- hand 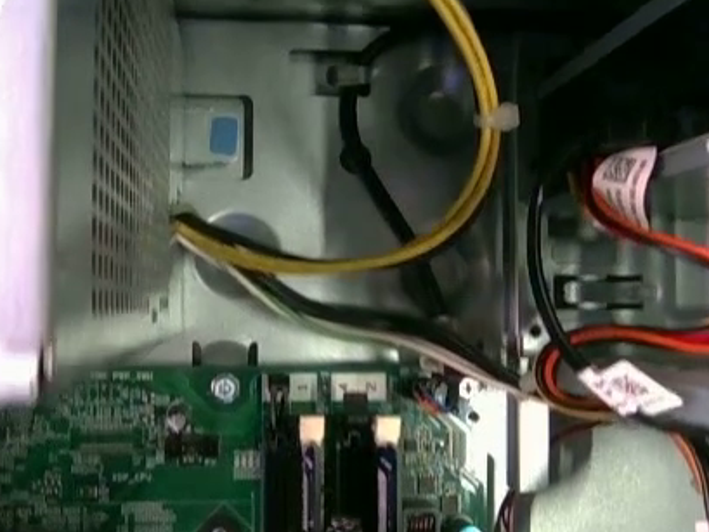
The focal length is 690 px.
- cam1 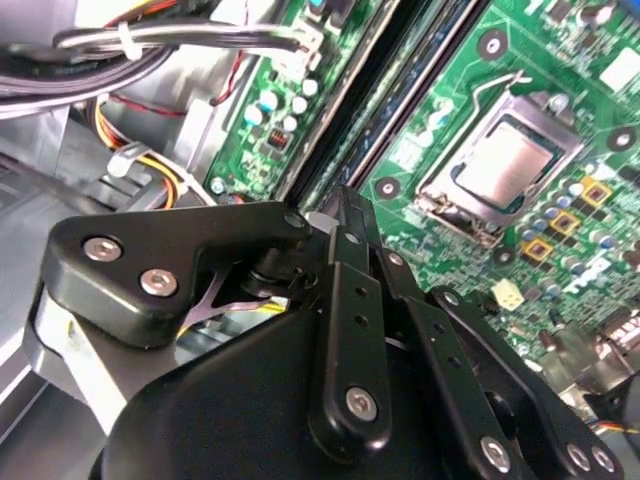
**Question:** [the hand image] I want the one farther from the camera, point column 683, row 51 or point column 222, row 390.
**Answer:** point column 222, row 390

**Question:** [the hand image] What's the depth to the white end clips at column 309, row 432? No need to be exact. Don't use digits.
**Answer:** twenty centimetres

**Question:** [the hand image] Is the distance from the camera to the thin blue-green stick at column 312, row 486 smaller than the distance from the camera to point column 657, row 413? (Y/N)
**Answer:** N

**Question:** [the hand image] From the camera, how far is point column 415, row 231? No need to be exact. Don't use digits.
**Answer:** twenty-two centimetres

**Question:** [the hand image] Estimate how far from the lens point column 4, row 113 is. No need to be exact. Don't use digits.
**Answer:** six centimetres

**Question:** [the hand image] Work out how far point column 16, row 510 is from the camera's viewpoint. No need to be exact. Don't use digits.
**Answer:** nineteen centimetres

